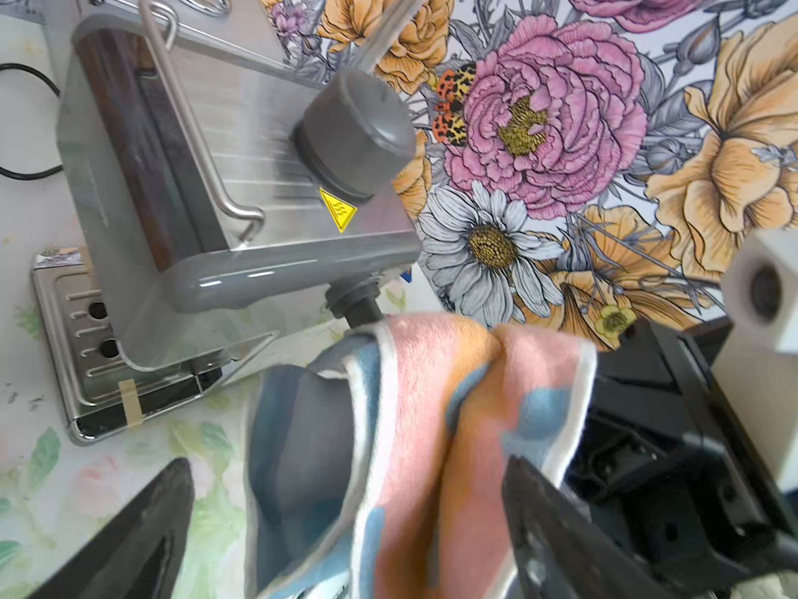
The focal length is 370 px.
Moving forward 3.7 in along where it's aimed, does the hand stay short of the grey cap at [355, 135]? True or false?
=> True.
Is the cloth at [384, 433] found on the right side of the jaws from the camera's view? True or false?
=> True.
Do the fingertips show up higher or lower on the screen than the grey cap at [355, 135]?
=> Lower.
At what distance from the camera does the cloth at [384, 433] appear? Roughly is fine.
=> 5 in.
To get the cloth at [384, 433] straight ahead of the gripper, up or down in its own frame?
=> Down.
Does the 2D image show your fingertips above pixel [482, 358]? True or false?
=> False.
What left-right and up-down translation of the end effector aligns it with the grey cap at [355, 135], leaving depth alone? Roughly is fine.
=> Right: 0 in, up: 2 in.
